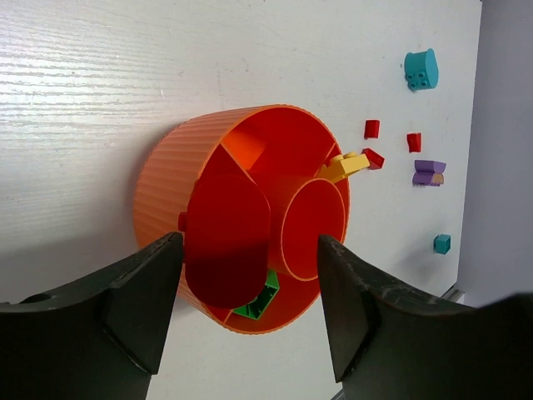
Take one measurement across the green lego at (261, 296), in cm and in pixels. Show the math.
Real size ≈ 3.2 cm
Edges: (244, 316), (277, 279)
Size in pixels = √((277 − 244)² + (316 − 279)²) = 50 px
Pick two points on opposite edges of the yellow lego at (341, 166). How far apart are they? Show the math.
Real size ≈ 1.6 cm
Edges: (336, 156), (347, 177)
Size in pixels = √((347 − 336)² + (177 − 156)²) = 24 px
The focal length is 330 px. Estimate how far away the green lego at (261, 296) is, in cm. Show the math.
Distance = focal length × real size ÷ size in pixels = 330 × 3.2 ÷ 50 = 21.1 cm
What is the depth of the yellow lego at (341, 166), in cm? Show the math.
Distance = focal length × real size ÷ size in pixels = 330 × 1.6 ÷ 24 = 22.0 cm
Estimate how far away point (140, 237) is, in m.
0.211
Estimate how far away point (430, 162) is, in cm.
55.4
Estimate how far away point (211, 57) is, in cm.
26.7
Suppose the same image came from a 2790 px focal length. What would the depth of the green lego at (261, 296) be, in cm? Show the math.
Distance = focal length × real size ÷ size in pixels = 2790 × 3.2 ÷ 50 = 178.6 cm
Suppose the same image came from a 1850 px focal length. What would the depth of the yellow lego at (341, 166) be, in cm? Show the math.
Distance = focal length × real size ÷ size in pixels = 1850 × 1.6 ÷ 24 = 123.3 cm
